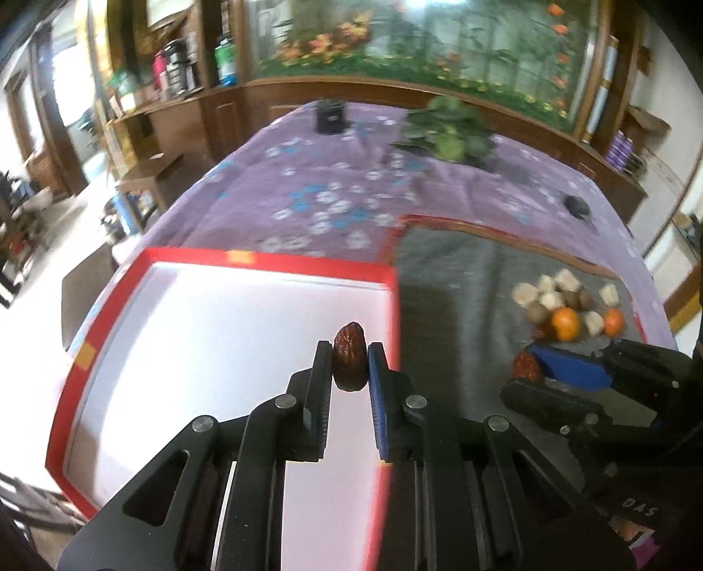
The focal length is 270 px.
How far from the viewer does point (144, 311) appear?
0.661 feet

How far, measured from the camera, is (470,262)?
0.255 m

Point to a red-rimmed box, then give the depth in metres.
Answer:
(273,258), 0.221 metres

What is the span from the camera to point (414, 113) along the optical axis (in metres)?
0.354

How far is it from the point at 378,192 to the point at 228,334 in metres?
0.246

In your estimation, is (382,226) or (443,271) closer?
(443,271)

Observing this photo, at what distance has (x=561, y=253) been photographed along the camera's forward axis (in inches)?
10.69

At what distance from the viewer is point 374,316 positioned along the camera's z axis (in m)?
0.210

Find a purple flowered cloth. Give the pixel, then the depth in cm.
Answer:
(317, 193), 32.7 cm

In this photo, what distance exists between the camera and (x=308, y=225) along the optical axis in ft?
0.945

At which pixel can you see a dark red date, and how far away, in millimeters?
(349,363), 107 millimeters

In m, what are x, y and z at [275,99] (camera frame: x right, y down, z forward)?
(-0.364, -0.932, 1.077)

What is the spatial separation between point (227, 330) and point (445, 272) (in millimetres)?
200

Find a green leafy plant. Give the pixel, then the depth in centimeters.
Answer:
(448, 129), 35.7 centimeters

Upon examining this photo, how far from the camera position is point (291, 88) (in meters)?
1.021

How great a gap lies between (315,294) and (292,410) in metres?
0.151

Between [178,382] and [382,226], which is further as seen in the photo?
[382,226]

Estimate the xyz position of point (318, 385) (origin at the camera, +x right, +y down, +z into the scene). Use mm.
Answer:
(-10, 33, 85)

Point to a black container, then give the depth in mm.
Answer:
[331, 115], 426 mm

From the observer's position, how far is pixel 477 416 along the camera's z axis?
162 mm

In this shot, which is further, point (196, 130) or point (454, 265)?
point (196, 130)

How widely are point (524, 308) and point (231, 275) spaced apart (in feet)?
0.919
